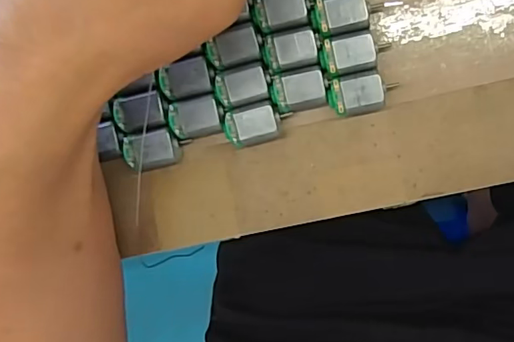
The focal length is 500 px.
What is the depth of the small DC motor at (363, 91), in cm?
24.5
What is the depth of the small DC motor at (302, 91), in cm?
24.7
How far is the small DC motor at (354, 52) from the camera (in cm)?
24.3
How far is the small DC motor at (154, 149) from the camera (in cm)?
25.7
